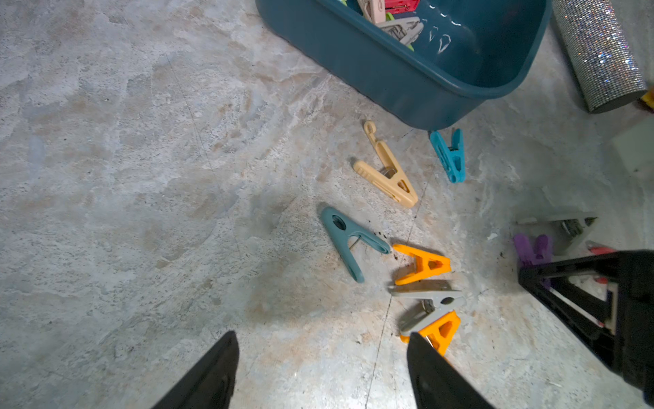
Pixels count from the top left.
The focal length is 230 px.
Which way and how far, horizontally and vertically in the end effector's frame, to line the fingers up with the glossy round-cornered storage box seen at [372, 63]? 0.038 m right and 0.101 m up
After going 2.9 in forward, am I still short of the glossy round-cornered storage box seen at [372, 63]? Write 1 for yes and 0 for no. 1
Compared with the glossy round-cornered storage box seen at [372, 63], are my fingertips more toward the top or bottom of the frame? bottom
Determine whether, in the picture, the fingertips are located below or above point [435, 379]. above
